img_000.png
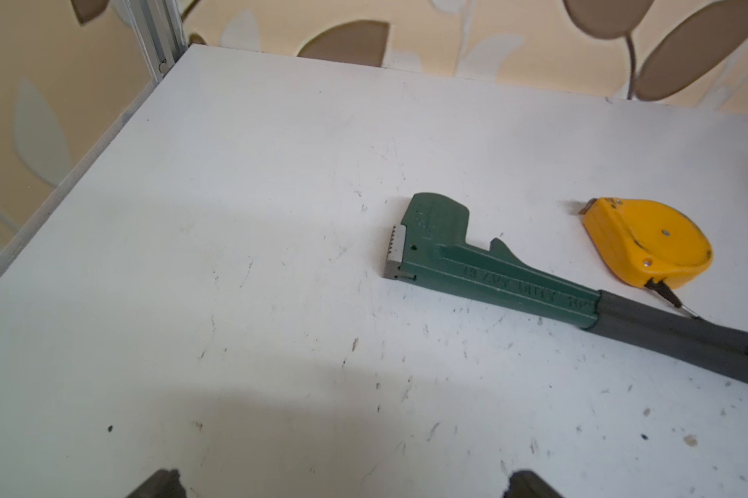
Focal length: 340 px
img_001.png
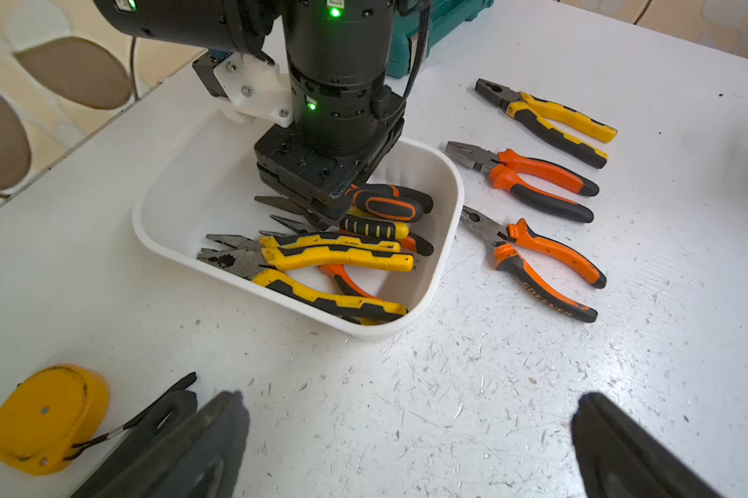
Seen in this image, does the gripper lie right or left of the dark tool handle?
left
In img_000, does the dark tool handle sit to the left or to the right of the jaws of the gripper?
right
